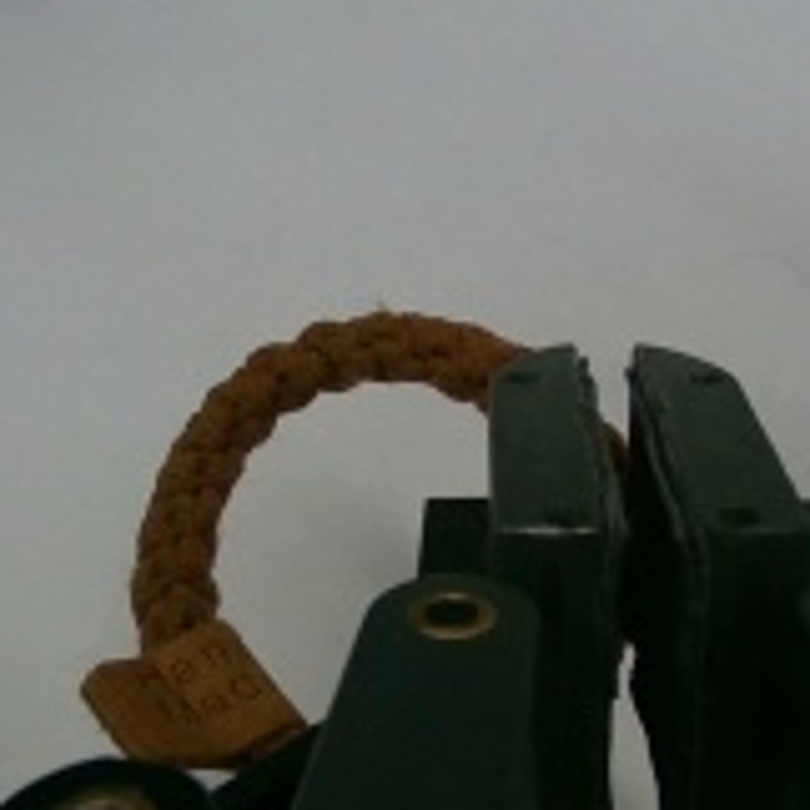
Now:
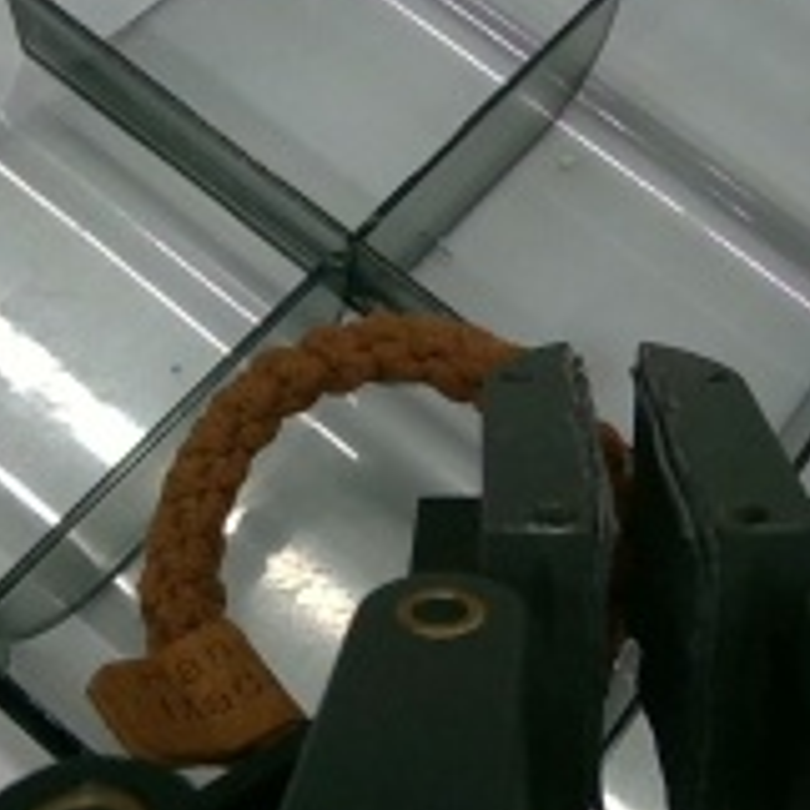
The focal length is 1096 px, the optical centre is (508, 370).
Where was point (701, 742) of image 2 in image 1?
on the gripper
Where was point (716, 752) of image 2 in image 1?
on the gripper
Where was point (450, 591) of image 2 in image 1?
on the gripper
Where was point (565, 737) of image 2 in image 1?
on the gripper
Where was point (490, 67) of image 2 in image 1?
out of view
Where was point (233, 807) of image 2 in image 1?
on the gripper
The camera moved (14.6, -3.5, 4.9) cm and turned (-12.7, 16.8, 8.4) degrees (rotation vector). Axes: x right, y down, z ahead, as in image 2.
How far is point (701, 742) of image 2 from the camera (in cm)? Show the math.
In image 1: it moves with the camera, so can't triangulate
Depth by eye ≈ 7.6 cm
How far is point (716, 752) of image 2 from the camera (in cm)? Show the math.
In image 1: it moves with the camera, so can't triangulate
Depth by eye ≈ 7.5 cm
